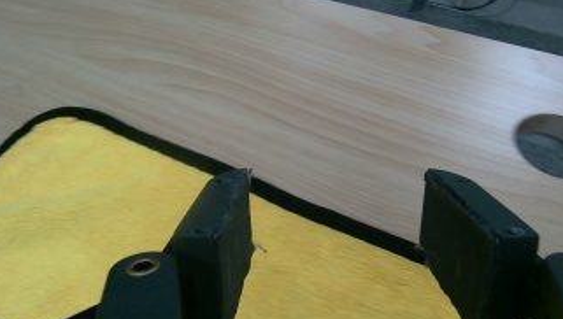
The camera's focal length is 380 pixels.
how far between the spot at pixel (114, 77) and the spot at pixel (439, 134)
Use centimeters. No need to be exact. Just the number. 23
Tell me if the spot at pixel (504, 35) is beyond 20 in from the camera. yep
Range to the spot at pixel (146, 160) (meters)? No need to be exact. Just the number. 0.24
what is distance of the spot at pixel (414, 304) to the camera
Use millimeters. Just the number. 171
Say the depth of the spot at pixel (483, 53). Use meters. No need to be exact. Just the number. 0.27
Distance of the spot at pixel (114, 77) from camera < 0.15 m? nope
